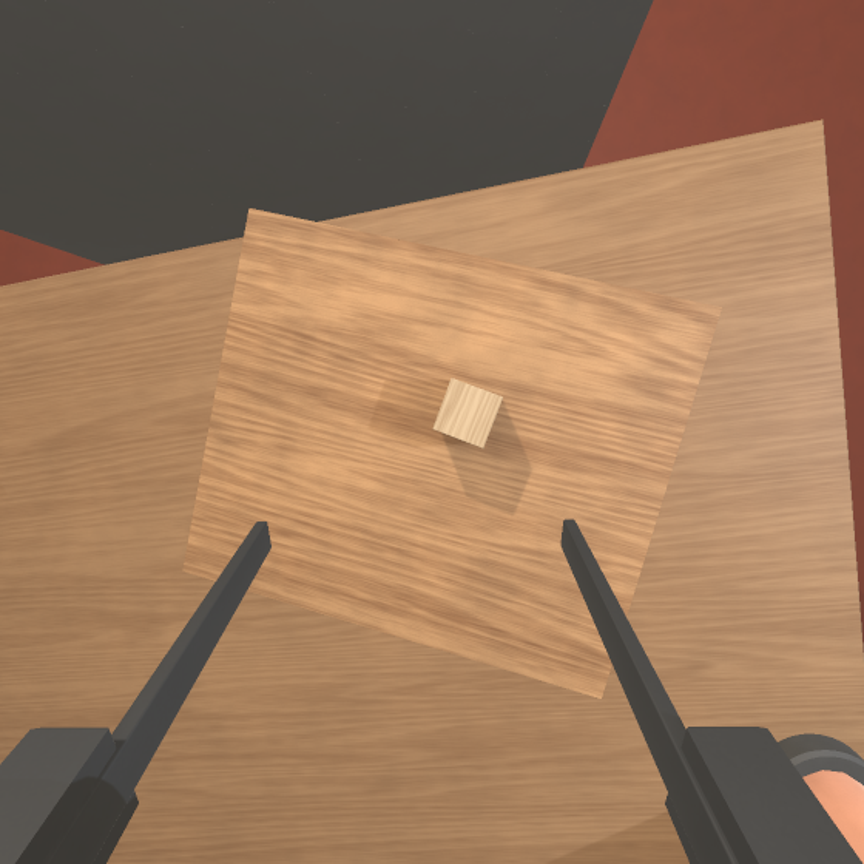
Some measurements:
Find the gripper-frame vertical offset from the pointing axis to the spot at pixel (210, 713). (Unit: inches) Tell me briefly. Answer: The spot at pixel (210, 713) is 13.5 in down.
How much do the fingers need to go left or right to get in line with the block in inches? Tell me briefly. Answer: 1.3 in right.
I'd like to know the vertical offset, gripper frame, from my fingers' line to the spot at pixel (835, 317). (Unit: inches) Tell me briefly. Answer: Should be 1.7 in up.
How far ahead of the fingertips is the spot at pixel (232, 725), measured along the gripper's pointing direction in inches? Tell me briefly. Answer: It's 6.9 in.
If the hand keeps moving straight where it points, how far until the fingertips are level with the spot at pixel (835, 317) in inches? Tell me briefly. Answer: 9.1 in or so.
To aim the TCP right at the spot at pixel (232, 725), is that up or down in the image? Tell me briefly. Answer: Move the hand down.
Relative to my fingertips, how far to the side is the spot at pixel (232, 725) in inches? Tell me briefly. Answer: Around 7.8 in left.
